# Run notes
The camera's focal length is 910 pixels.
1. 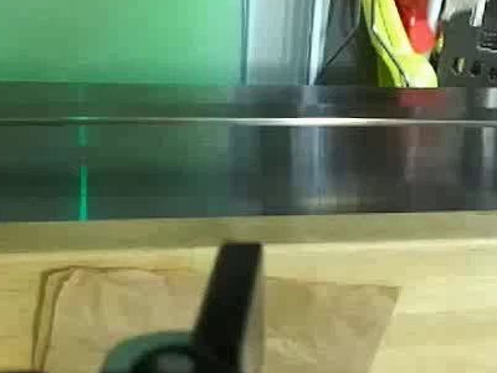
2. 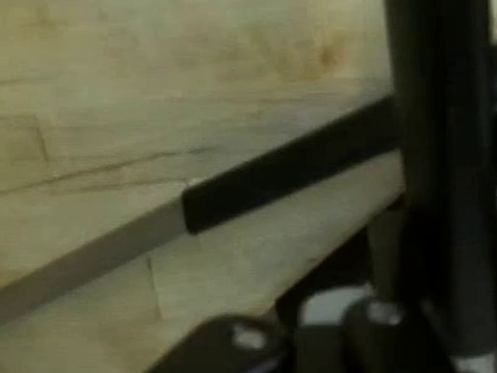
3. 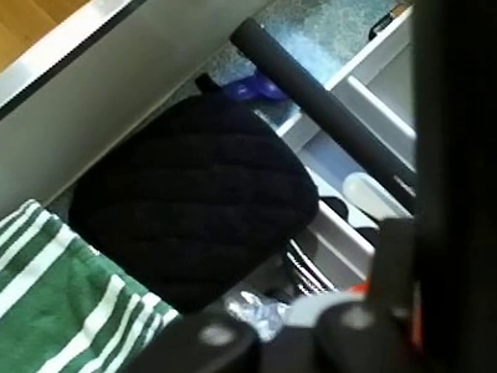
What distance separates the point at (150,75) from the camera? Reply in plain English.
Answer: Looking through the camera, the point at (150,75) is about 30.7 inches away.
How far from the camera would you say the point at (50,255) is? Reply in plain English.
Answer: The distance between the lens and the point at (50,255) is 27.1 inches.
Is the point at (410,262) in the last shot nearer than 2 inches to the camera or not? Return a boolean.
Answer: False
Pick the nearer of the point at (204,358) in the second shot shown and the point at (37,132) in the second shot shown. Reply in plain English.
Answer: When the point at (204,358) in the second shot shown and the point at (37,132) in the second shot shown are compared by distance to the camera, the closer is the point at (204,358) in the second shot shown.
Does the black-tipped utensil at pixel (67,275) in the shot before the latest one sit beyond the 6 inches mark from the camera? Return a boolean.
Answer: True
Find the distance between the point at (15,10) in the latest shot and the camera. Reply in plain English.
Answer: The point at (15,10) in the latest shot has a depth from the camera of 57.3 inches.
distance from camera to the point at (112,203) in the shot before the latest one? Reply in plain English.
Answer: From the lens, the point at (112,203) in the shot before the latest one is about 9.9 inches away.
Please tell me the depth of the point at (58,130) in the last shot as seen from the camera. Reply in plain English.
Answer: Along the camera's viewing axis, the point at (58,130) in the last shot is 28.4 inches out.
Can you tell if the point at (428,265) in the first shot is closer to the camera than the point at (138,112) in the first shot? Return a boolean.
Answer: True
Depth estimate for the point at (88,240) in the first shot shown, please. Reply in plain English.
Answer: The camera depth at the point at (88,240) in the first shot shown is 16.3 inches.
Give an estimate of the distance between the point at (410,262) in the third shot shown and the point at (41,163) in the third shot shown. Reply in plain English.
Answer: The Euclidean distance from the point at (410,262) in the third shot shown to the point at (41,163) in the third shot shown measures 24.5 inches.
